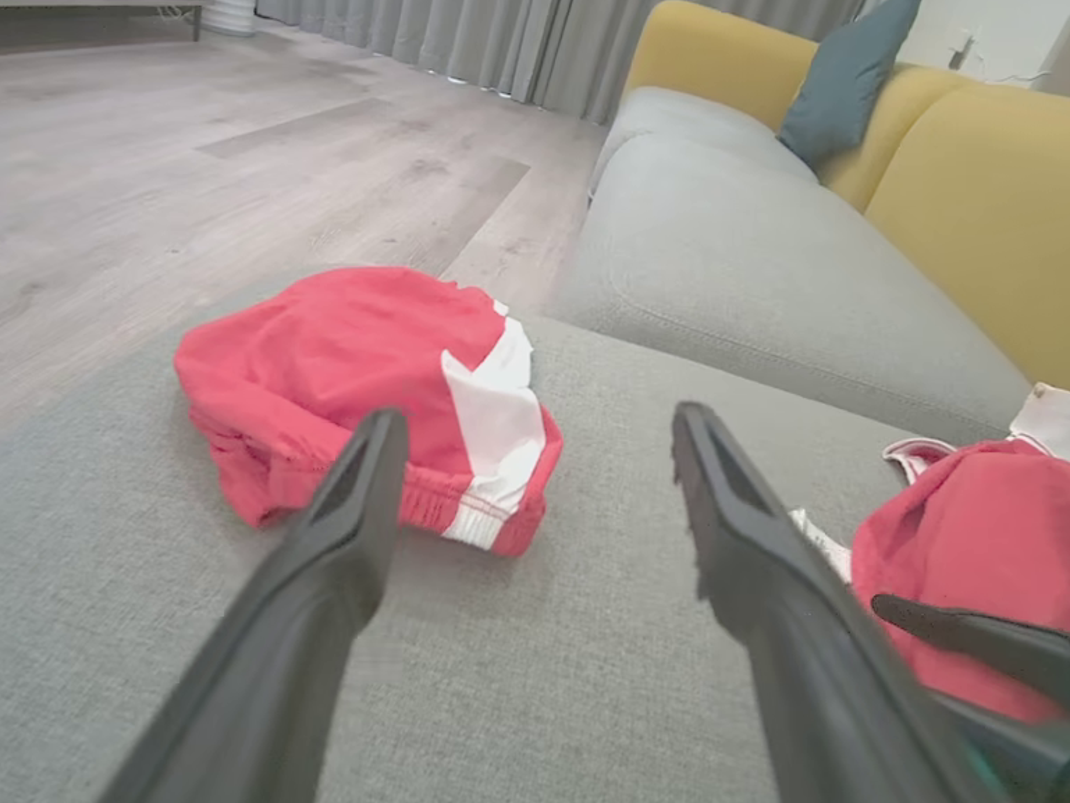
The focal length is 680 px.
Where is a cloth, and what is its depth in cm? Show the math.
Pixel: (372, 340)
Edges: (180, 379), (555, 423)
Apparent size = sqrt((555 - 180)^2 + (423 - 379)^2) = 378 px
True size: about 16.3 cm
Distance from the camera = focal length * true size / apparent size = 680 * 16.3 / 378 = 29.3 cm
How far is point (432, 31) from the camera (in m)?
3.577
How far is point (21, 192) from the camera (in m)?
1.243
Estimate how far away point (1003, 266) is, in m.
0.996
